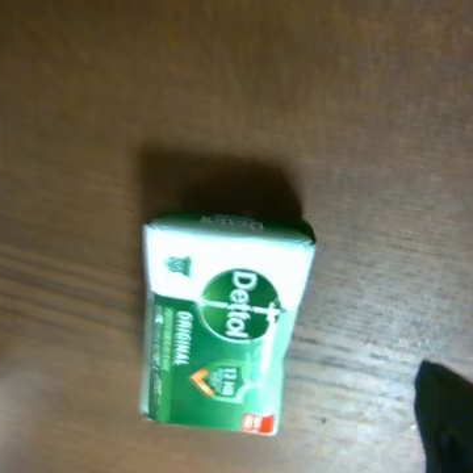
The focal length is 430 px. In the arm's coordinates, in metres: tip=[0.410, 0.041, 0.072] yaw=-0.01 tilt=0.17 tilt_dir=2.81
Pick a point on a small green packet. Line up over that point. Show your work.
Small green packet: at (229, 263)
Going straight down, the gripper lands at: (211, 281)
Gap right in the image ≈ 0.006 m
Gap up in the image ≈ 0.007 m
Image right, in the arm's axes = (cos(yaw), sin(yaw)) = (cos(-0.01), sin(-0.01)) = (1.000, -0.010)
Image up, in the arm's axes = (-sin(yaw), cos(yaw)) = (0.010, 1.000)
Move = gap right · image right + gap up · image up = 0.006 · (1.000, -0.010) + 0.007 · (0.010, 1.000) = (0.006, 0.007) m
New position = tip + move = (0.410, 0.041) + (0.006, 0.007) = (0.416, 0.048) m
Distance to move = √(0.006² + 0.007²) = 0.009 m
Already lined up (within 0.02 m)? 0.009 < 0.02, so yes
